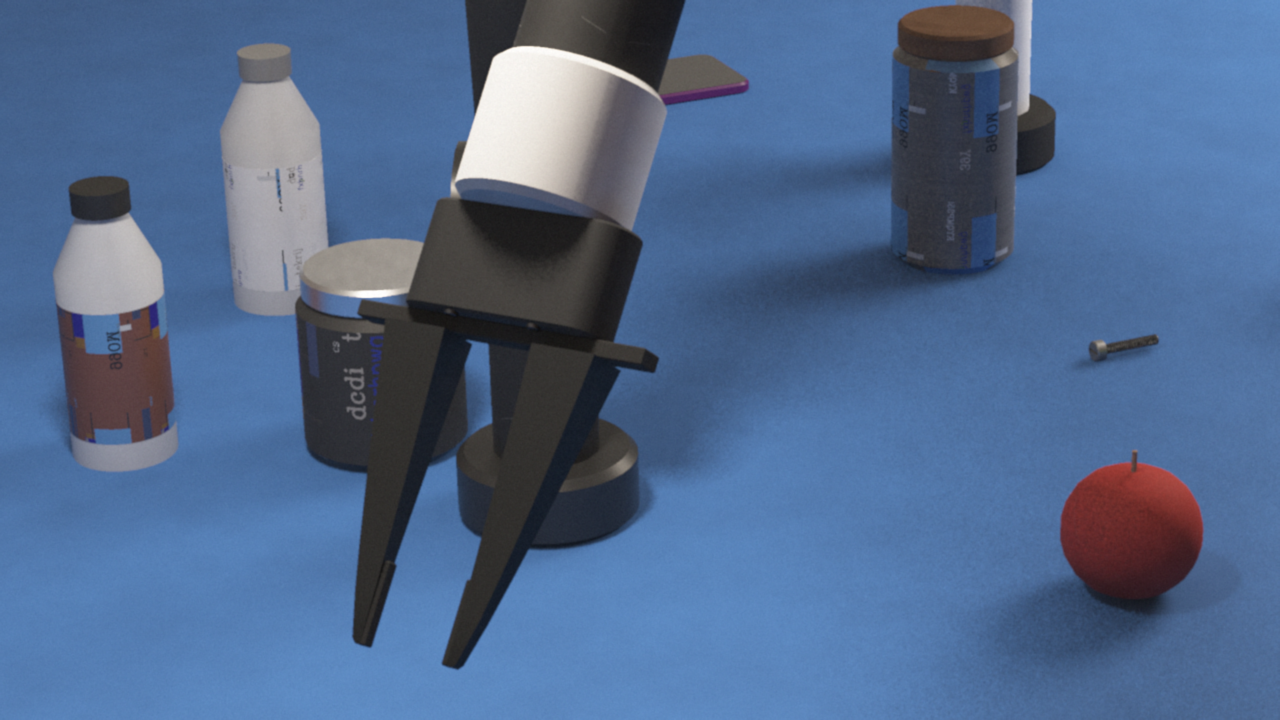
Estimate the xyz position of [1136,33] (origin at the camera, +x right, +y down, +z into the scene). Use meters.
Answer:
(0.362, -0.238, 2.168)

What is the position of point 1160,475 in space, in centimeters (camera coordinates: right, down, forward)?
(23.6, 5.2, 134.5)

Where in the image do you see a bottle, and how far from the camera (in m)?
[271,182], 1.673 m

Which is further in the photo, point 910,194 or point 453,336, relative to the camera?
point 910,194

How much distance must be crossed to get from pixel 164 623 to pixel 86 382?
18.5 centimetres

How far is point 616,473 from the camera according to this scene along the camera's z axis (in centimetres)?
142.3

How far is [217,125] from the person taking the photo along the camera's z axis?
6.645 feet

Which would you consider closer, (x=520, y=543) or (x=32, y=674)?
(x=520, y=543)

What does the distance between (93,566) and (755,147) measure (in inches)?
26.69

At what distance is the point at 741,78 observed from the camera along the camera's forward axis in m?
2.066

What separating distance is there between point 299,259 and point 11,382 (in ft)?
0.588

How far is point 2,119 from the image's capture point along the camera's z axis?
2.049 metres

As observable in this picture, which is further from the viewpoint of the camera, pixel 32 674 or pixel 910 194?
pixel 910 194

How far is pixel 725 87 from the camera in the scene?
2.052 metres

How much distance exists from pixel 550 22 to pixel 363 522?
0.591ft

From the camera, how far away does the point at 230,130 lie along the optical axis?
5.490 ft

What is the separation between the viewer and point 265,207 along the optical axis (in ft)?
5.508

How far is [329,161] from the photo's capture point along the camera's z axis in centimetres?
195.1

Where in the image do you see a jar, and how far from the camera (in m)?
(954, 139), 1.698 m
